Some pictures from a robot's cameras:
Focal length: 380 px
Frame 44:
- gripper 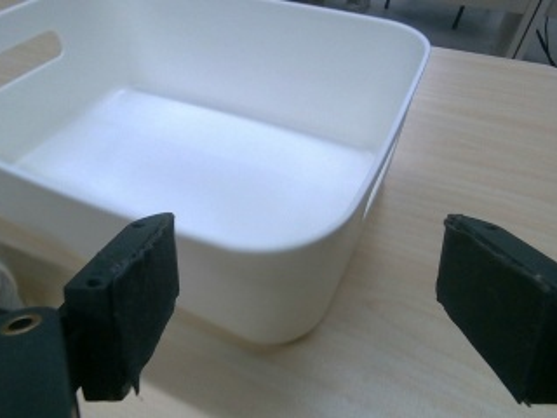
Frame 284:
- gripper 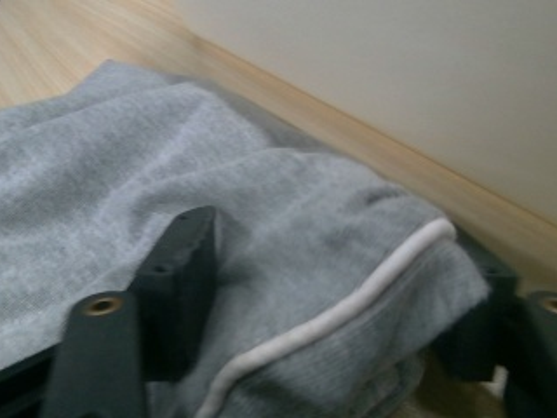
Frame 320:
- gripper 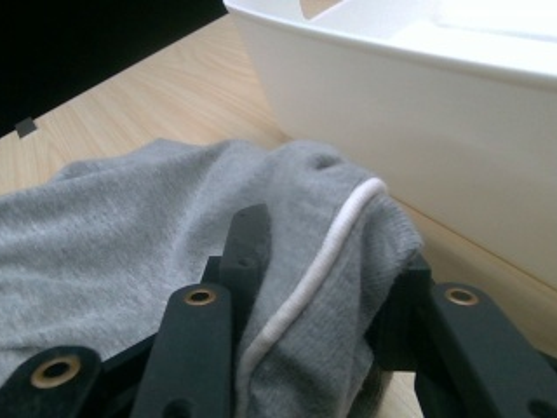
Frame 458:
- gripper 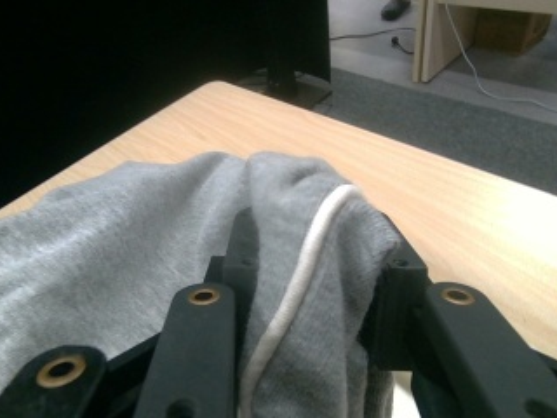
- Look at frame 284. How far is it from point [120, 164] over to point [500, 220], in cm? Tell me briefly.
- Around 12.3 cm.
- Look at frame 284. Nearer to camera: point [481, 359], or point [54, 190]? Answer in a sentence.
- Pretty sure it's point [481, 359].
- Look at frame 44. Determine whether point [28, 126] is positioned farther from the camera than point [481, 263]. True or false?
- true
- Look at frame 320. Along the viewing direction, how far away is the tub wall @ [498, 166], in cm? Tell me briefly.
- Somewhere near 12.0 cm.
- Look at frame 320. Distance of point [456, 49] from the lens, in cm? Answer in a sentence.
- Its depth is about 27.8 cm.
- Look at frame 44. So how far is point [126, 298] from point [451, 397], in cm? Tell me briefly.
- Looks like 18.2 cm.
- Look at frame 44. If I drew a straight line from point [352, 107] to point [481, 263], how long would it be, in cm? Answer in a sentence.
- It comes to 24.4 cm.
